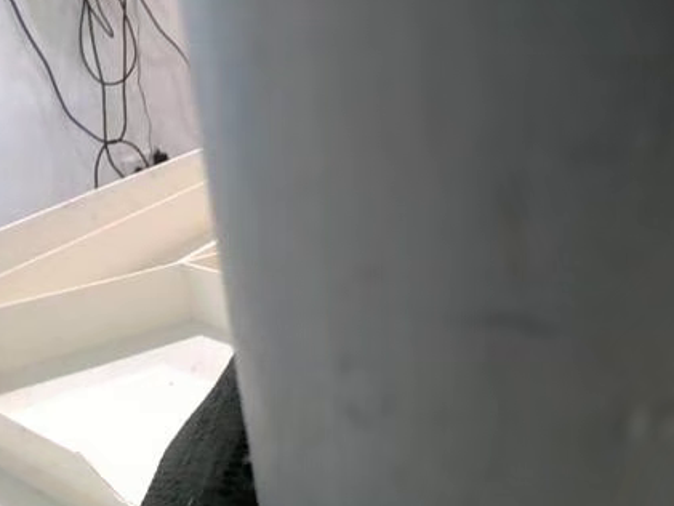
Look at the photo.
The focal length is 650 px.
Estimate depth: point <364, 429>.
Somewhere near 5.5 cm.
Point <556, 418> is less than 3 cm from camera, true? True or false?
false
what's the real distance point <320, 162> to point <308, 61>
About 0.7 cm.
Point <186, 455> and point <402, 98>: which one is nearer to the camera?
Point <402, 98>, I think.
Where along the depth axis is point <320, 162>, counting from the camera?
Estimated at 4.6 cm.
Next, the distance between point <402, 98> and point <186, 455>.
About 4.6 cm, straight-line.
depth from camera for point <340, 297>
Close to 5.0 cm.
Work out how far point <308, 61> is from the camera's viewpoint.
About 4.4 cm.
